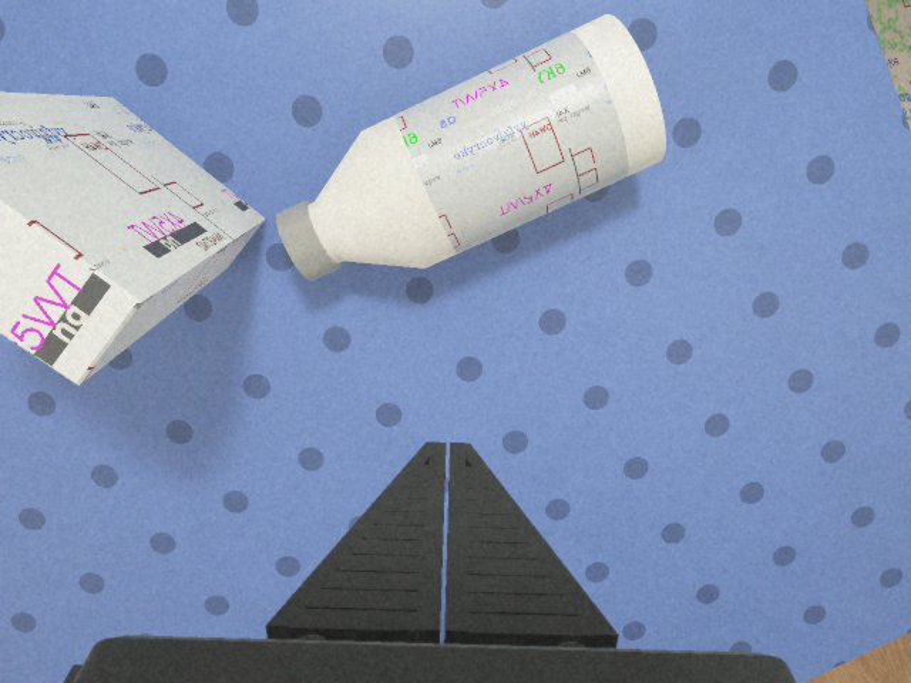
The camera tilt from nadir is 18 deg.
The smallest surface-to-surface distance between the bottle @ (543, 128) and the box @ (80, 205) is 1.3 cm.
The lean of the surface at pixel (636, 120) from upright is 75 deg.
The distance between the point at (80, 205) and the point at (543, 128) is 14.8 cm.
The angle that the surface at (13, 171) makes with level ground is 90 deg.
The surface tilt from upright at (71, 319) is 90 deg.
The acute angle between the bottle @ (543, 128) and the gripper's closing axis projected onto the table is 26 deg.
